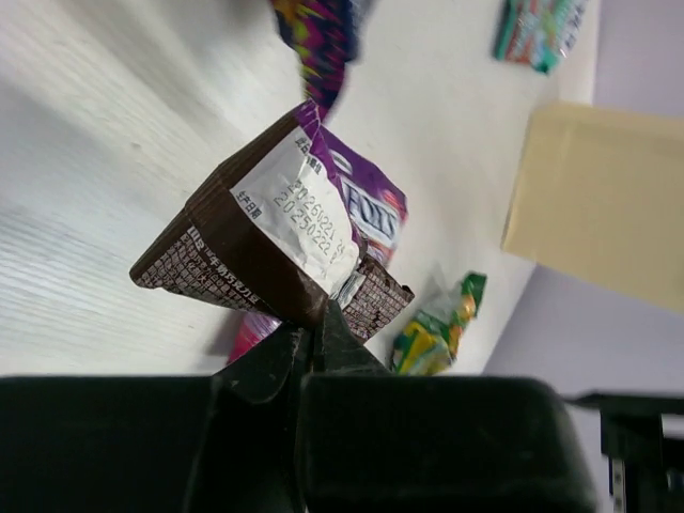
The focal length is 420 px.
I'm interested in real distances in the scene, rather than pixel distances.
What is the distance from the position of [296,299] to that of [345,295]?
4.1cm

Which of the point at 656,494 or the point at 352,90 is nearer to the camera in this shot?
the point at 352,90

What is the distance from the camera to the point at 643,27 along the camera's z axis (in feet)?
1.997

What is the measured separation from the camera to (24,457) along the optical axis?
0.099ft

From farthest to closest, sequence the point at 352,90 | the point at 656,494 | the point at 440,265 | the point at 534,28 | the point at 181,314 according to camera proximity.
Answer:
the point at 440,265 → the point at 534,28 → the point at 656,494 → the point at 352,90 → the point at 181,314

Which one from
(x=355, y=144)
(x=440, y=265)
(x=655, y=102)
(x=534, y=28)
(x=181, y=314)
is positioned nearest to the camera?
(x=181, y=314)

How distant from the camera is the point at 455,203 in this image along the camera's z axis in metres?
0.471

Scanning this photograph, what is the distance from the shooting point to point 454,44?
0.357 meters

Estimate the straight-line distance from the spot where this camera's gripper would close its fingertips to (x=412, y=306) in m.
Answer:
0.346

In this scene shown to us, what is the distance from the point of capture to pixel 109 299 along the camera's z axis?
21.0 cm

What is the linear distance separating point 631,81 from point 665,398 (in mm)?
579

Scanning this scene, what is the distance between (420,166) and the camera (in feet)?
1.267

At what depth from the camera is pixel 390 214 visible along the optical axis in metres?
0.336

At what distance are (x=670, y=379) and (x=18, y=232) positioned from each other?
3.191 feet

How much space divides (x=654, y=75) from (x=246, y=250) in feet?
2.719

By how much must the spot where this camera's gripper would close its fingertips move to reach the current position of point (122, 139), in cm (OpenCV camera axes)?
(-9.0, -7.1, 3.8)

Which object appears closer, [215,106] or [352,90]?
[215,106]

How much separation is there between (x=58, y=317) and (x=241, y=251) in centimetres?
14.5

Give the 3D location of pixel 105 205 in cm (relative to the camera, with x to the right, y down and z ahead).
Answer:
(-10.5, -2.5, 19.2)

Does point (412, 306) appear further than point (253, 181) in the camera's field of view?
Yes

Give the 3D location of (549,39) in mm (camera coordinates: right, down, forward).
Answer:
(232, -238, 446)

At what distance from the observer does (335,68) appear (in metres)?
0.173

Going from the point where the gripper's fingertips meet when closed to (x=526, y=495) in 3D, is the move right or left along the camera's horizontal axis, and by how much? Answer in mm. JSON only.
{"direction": "right", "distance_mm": 18}

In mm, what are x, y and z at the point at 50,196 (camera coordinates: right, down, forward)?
(-119, -27, 174)

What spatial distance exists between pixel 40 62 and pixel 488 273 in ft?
2.004

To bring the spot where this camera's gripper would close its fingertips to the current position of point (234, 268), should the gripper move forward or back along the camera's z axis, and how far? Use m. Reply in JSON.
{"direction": "back", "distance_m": 0.048}

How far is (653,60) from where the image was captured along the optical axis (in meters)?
0.643
